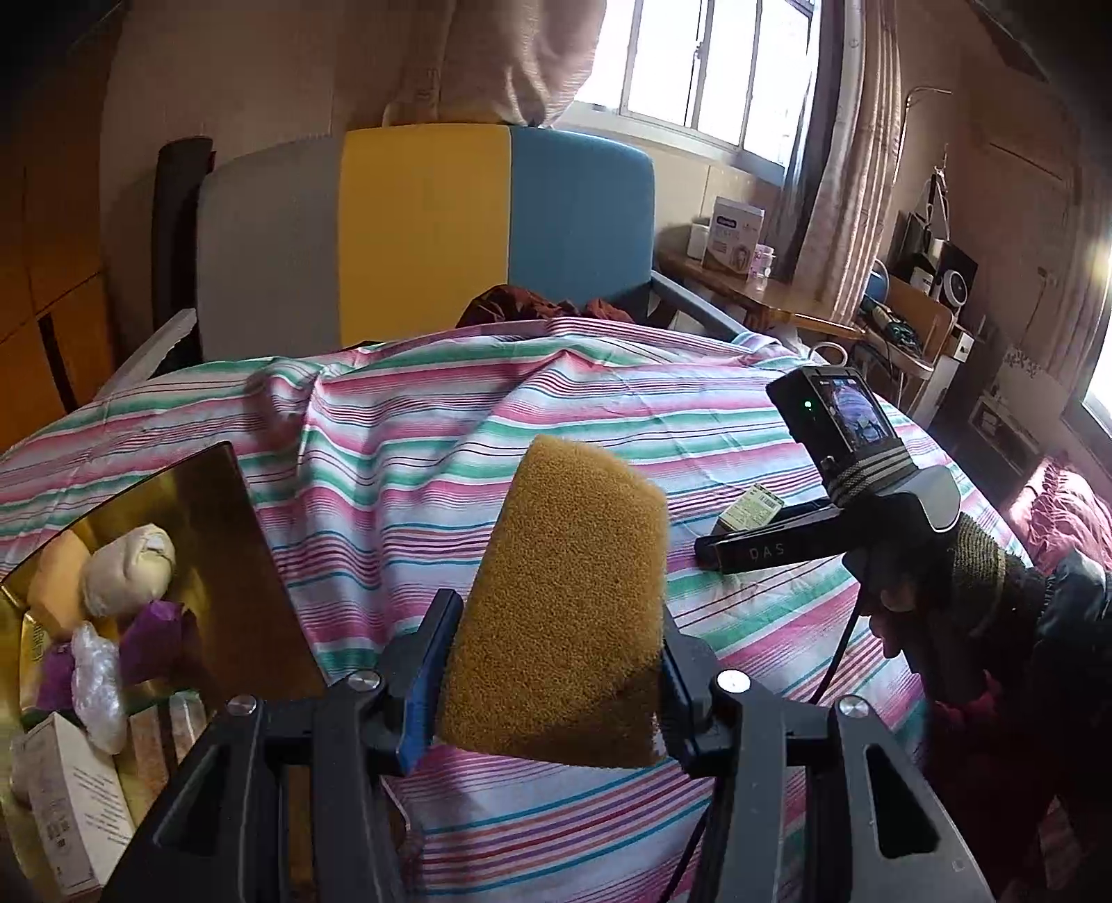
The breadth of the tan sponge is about five centimetres.
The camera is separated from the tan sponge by nine centimetres.
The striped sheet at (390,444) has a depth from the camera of thirty-three centimetres.
